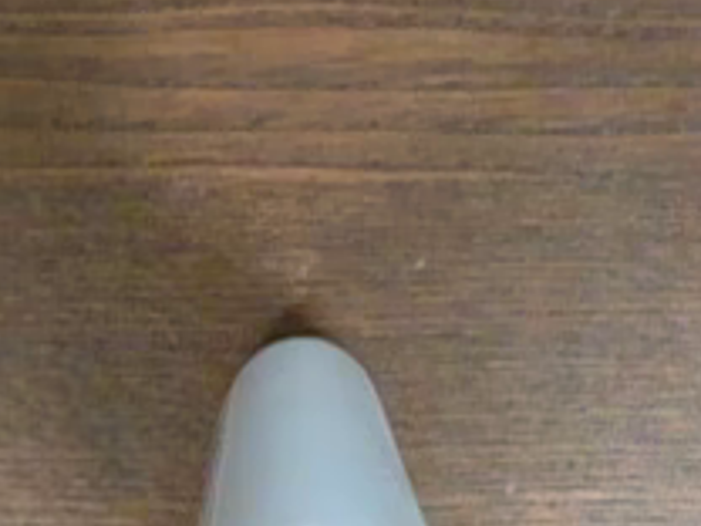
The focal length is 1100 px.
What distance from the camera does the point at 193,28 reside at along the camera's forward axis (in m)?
0.177

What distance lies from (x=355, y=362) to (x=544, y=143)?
47mm

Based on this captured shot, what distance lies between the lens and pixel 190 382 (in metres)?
0.183

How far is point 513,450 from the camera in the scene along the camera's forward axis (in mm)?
187

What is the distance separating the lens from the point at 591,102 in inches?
7.15

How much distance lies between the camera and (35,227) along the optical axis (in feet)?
0.588

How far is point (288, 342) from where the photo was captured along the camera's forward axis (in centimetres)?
17.4

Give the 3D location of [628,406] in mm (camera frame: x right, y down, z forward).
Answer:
(46, 24, 187)

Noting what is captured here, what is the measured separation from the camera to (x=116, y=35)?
0.176 meters

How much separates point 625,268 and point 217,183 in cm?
6.9

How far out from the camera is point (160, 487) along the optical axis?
0.608ft

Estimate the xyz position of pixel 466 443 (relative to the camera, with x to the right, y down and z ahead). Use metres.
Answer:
(0.019, 0.031, 0.186)

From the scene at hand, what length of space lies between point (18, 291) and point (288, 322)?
0.149 ft

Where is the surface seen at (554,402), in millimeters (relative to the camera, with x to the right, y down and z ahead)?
(34, 24, 186)

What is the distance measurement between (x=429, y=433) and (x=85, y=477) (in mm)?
59

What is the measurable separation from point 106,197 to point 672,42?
3.73 inches

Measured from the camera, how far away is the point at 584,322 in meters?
0.185

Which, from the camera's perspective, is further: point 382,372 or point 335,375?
point 382,372

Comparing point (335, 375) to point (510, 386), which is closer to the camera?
point (335, 375)
